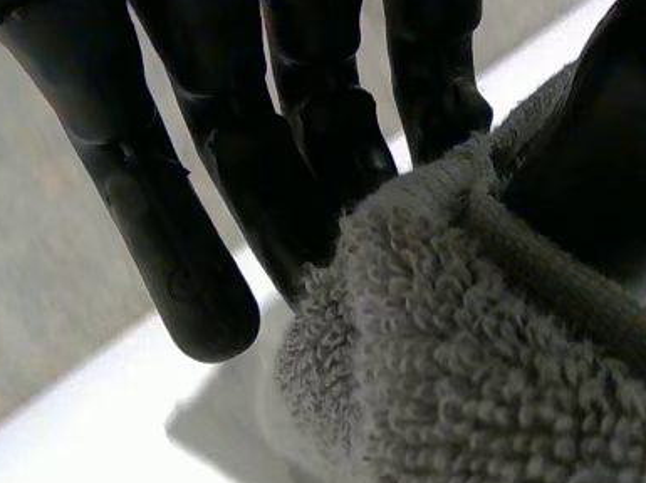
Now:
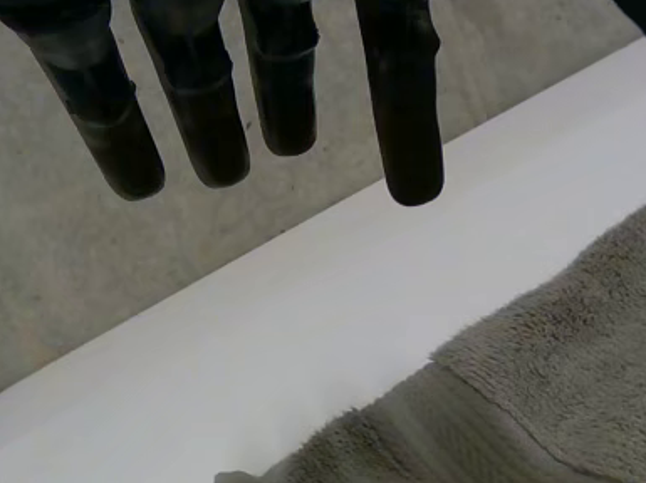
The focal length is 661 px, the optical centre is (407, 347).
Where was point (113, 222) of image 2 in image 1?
[61, 265]
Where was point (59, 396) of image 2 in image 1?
[29, 442]
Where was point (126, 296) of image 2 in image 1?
[84, 336]
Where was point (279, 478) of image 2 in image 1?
moved
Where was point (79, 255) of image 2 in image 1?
[31, 302]
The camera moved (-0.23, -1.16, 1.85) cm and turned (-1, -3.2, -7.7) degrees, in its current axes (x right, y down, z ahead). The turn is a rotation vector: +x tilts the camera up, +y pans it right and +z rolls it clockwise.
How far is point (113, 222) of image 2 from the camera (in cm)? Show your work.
Same point in image 1: (61, 265)
Lens distortion: small
Corrected for the turn = (61, 265) rotated by (1, 3.2, 7.7) degrees = (120, 213)
Parallax in y = 213 - 222 = -9 px, too small to triangulate
Depth by eye ≈ 58.2 cm
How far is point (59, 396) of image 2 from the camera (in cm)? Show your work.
Same point in image 1: (29, 442)
Lens distortion: small
Corrected for the turn = (29, 442) rotated by (1, 3.2, 7.7) degrees = (69, 380)
Parallax in y = 380 - 396 = -16 px
Pixels from centre = 380 - 347 = 33 px
Depth = (focal length * move down - pixels from centre * move ahead) / parallax = (661 * (-1.16) - 33 * 1.85) / (-16) = (-766.76 - 61.05) / (-16) = -827.81 / (-16) = 51.7 cm
